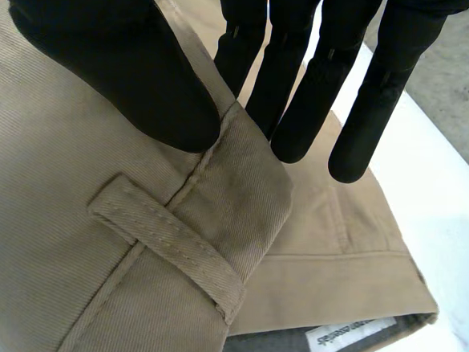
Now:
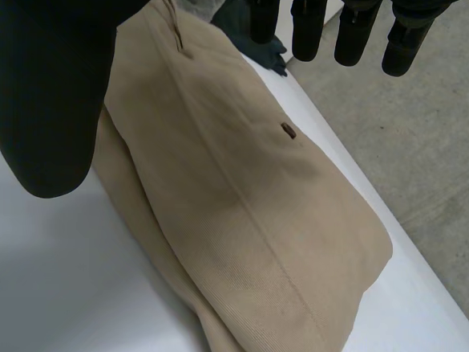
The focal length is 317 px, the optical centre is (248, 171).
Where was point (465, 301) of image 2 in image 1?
[429, 104]
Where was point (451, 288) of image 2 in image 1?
[416, 94]
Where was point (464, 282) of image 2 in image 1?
[428, 85]
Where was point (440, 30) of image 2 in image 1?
out of view
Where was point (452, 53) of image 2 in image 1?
out of view
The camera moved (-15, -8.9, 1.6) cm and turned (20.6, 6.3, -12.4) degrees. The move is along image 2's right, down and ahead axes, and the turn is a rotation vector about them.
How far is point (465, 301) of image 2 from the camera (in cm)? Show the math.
In image 1: (429, 104)
Lens distortion: small
With the camera's turn undone = (429, 104) rotated by (-20.6, -6.3, 12.4) degrees = (384, 254)
Disparity in x = 384 - 465 = -81 px
Pixels from centre = 384 - 248 = 136 px
Depth = (focal length * move right - pixels from centre * move ahead) / disparity = (317 * (-15) - 136 * 1.6) / (-81) = (-4755 - 217.6) / (-81) = -4972.6 / (-81) = 61.4 cm
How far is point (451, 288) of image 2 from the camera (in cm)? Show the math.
In image 1: (416, 94)
Lens distortion: small
With the camera's turn undone = (416, 94) rotated by (-20.6, -6.3, 12.4) degrees = (373, 242)
Disparity in x = 373 - 451 = -78 px
Pixels from centre = 373 - 248 = 125 px
Depth = (focal length * move right - pixels from centre * move ahead) / disparity = (317 * (-15) - 125 * 1.6) / (-78) = (-4755 - 200) / (-78) = -4955 / (-78) = 63.5 cm
